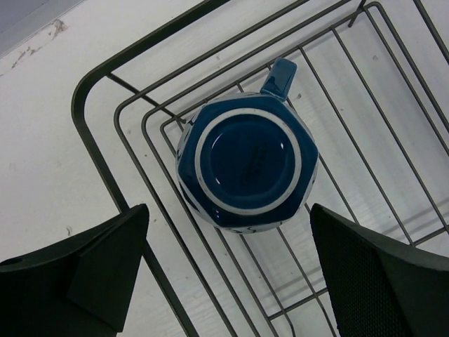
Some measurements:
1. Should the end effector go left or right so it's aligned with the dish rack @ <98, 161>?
left
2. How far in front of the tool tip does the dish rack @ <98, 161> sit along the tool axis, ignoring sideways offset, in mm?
20
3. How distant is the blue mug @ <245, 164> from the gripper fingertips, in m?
0.035
